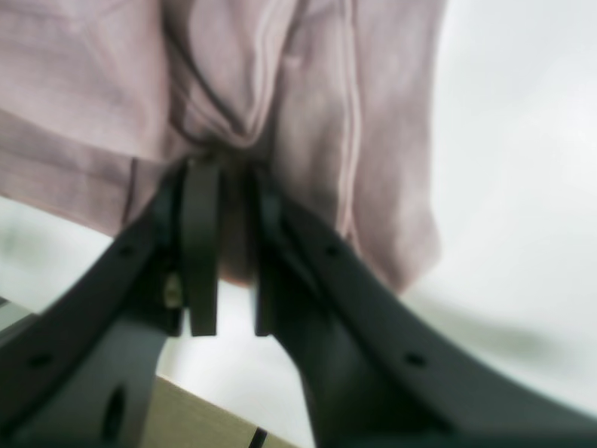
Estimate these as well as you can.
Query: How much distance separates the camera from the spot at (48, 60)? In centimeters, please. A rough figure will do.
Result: Around 12 cm.
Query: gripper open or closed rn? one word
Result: Closed
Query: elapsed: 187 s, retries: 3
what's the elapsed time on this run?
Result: Elapsed time is 187 s.
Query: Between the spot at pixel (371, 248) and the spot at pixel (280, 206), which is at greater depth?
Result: The spot at pixel (371, 248).
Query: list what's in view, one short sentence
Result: A mauve-grey cloth, black gripper fingers, a white surface and a brownish area beyond its edge.
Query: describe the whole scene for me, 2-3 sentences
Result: A dark gripper reaches in from the bottom of the frame, with its fingertips at a crumpled mauve-grey cloth. The cloth is folded over itself on a plain white surface. A brownish area shows past the edge of the white surface at the bottom left.
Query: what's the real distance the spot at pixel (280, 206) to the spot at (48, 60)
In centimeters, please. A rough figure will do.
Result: Around 9 cm.
